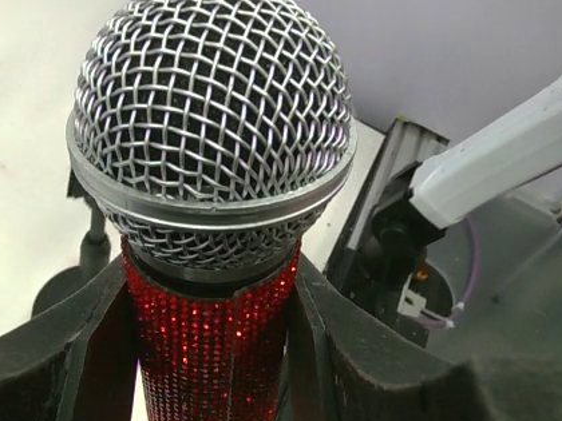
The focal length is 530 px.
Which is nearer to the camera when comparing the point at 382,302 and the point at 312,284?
the point at 312,284

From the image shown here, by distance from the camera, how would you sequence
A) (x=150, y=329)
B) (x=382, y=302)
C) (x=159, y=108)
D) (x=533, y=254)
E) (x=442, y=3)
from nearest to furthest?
(x=159, y=108) → (x=150, y=329) → (x=382, y=302) → (x=442, y=3) → (x=533, y=254)

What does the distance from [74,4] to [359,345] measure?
859 millimetres

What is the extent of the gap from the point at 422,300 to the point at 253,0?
624 mm

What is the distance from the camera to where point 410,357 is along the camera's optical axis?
77mm

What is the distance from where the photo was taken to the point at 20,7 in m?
0.752

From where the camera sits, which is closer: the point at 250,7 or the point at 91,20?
the point at 250,7

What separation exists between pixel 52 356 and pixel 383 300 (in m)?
0.588

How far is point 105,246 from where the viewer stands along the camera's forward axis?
1.361 ft

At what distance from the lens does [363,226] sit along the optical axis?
27.51 inches

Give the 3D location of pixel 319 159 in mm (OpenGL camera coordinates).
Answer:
(6, 9, -89)

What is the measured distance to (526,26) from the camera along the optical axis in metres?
0.703

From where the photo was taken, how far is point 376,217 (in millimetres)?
579

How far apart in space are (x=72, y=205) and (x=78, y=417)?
1.790ft

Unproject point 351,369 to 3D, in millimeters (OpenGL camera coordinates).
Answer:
(9, -21, -69)

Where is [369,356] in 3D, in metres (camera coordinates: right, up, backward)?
(0.013, -0.021, -0.078)

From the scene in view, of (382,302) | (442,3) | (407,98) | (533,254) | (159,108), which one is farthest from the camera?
(407,98)

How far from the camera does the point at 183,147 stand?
0.255 ft

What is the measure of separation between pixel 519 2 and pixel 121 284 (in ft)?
2.377

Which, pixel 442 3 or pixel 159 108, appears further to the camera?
pixel 442 3

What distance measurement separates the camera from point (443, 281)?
69.6 cm

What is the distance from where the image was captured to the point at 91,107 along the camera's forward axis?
81 mm

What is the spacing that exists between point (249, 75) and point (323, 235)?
60.2 cm
